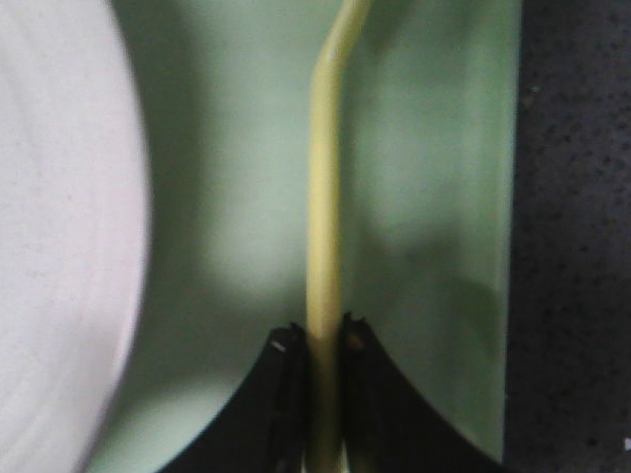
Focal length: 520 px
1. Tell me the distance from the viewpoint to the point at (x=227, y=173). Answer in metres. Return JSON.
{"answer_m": 0.129}
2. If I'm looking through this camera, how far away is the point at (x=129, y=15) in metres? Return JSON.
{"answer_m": 0.127}
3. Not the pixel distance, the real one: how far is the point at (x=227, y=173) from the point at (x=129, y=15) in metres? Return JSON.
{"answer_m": 0.045}
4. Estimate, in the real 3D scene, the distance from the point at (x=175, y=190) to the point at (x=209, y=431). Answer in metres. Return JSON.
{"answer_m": 0.070}
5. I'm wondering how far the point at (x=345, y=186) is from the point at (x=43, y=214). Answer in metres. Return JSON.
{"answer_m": 0.075}
